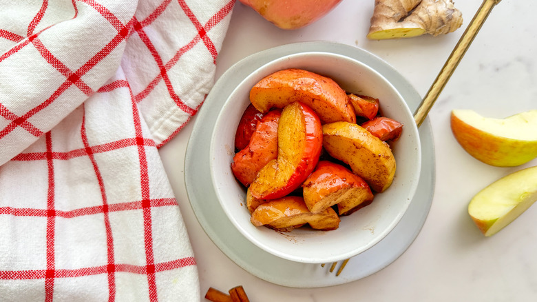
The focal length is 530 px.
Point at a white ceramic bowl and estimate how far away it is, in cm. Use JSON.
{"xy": [350, 225], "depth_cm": 36.5}
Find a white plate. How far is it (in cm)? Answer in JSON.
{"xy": [255, 253], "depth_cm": 41.1}
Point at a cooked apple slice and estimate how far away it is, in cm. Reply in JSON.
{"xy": [303, 92], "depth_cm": 34.0}
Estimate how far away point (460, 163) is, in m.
0.441
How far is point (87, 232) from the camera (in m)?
0.428
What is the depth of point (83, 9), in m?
0.384
